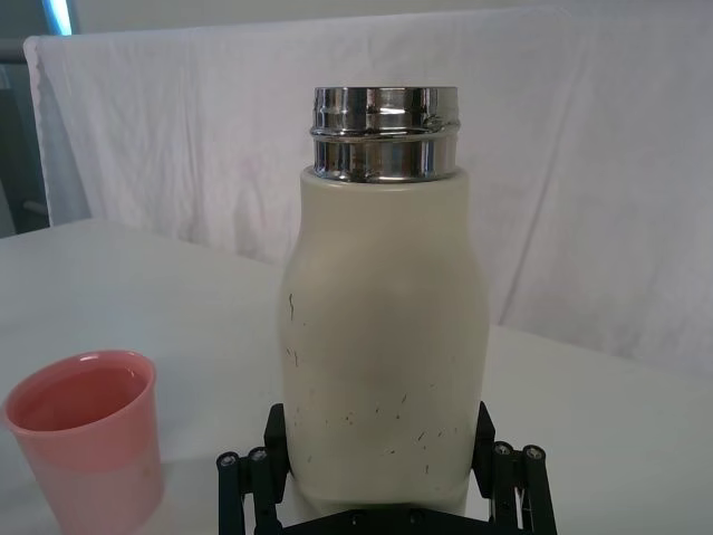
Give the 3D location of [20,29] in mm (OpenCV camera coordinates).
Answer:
(-874, -619, 1154)

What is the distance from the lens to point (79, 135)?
848mm

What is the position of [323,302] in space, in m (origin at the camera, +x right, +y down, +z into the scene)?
(-0.009, 0.009, 0.119)

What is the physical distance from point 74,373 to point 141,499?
79mm

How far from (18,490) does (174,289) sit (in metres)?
0.289

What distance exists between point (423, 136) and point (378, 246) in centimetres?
3.0

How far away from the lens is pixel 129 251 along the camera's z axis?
0.652m

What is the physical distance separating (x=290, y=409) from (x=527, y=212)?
401mm

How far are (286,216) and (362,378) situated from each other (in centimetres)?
54.8

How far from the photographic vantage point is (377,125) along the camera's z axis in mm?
111

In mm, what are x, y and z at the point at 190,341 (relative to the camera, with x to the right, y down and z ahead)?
(-161, 71, 423)

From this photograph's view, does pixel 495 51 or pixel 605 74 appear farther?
pixel 495 51

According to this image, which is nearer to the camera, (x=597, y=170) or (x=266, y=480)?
(x=266, y=480)

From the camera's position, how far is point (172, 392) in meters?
0.350

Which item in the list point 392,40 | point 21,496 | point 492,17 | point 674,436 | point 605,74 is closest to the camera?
point 21,496

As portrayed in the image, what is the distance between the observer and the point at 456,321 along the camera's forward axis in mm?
123

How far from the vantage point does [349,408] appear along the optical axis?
0.420 ft

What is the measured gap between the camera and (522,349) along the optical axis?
1.392 ft

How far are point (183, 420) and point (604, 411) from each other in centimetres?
32.2

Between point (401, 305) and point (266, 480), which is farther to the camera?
point (266, 480)

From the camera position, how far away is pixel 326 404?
0.130m

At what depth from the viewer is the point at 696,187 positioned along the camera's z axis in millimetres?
392

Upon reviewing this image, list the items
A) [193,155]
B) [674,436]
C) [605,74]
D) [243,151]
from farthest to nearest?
[193,155] → [243,151] → [605,74] → [674,436]
